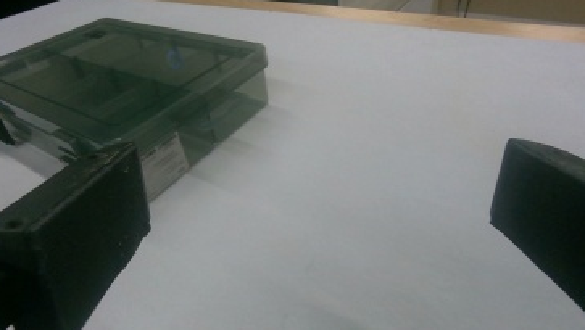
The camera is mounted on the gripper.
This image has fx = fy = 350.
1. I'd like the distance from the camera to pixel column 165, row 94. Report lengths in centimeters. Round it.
21 centimeters.
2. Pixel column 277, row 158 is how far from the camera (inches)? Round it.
9 inches.
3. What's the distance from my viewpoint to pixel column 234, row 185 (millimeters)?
213 millimeters.
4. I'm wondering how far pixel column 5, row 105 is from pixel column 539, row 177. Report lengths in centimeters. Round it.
29 centimeters.
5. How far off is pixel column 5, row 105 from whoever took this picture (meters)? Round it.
0.23 meters.
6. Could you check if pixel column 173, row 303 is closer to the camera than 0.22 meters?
Yep.
